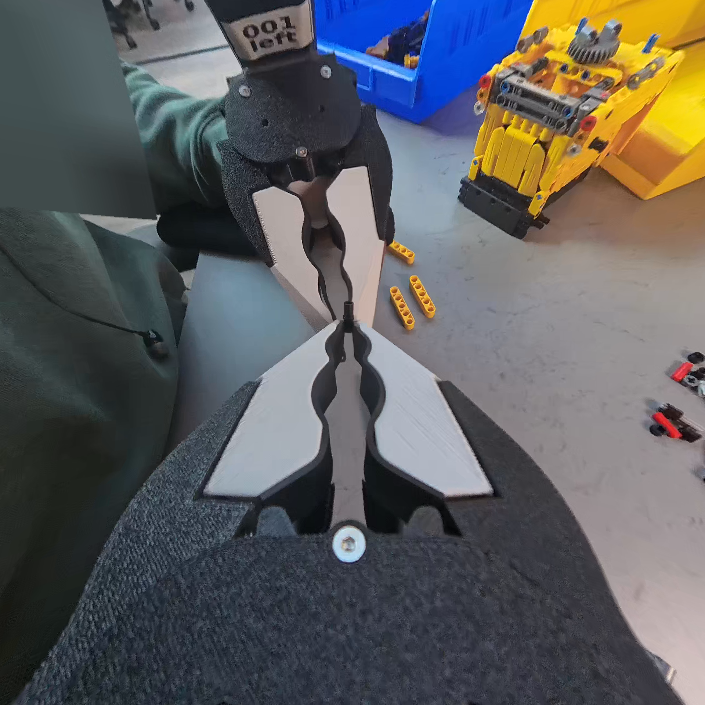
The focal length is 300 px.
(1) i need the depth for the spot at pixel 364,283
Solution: 162mm
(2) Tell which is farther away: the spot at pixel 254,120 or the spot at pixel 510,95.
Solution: The spot at pixel 510,95
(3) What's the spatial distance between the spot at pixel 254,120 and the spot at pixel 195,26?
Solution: 3700mm
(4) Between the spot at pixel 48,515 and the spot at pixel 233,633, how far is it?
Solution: 176mm
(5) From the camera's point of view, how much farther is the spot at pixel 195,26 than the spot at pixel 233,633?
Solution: 2428mm
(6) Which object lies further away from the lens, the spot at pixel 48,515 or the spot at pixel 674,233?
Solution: The spot at pixel 674,233
